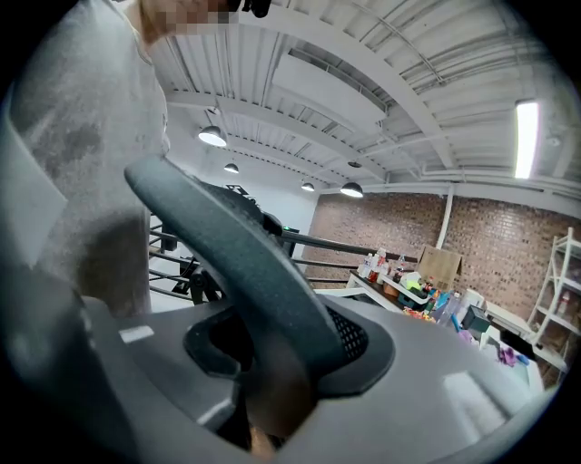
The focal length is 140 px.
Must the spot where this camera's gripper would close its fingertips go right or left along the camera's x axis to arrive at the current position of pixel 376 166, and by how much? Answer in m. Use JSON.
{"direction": "right", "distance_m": 2.312}

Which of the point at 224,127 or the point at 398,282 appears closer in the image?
the point at 398,282

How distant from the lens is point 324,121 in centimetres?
225.4

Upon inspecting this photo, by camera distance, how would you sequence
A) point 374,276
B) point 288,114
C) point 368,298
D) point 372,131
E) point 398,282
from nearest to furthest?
point 368,298 < point 398,282 < point 374,276 < point 372,131 < point 288,114

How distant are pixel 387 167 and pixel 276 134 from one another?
3.138 m

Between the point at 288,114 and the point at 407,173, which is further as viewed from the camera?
the point at 407,173

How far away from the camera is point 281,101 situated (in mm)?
1938

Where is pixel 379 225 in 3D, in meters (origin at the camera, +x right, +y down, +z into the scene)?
(2.489, -0.087, 3.516)

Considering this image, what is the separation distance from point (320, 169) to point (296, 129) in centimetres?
256.1

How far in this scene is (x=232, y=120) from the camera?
9.373ft

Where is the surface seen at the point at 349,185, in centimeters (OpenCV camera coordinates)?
(130.4, -96.0, 284.8)

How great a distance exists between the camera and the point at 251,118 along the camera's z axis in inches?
86.55

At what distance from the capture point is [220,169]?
5357mm

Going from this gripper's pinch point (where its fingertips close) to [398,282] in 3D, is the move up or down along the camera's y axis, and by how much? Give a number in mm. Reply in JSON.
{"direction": "down", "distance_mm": 385}

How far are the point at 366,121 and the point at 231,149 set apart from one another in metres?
5.561

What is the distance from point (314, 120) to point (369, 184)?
300.2cm

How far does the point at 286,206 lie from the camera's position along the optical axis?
652.9 centimetres

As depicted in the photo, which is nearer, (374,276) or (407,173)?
(374,276)

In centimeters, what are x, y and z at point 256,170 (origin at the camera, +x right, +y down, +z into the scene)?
(-156.4, -257.8, 577.8)

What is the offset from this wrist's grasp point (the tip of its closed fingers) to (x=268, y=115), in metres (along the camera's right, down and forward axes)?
(-0.450, -2.284, 2.133)

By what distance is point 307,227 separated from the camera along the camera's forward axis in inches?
280.40

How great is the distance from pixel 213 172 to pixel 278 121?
436.3 centimetres

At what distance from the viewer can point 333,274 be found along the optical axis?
483.2 cm

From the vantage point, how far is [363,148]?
2713 millimetres

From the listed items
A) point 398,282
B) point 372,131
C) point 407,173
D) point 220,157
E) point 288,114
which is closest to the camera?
point 398,282

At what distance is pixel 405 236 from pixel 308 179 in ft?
15.896

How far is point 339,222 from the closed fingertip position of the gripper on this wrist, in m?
5.404
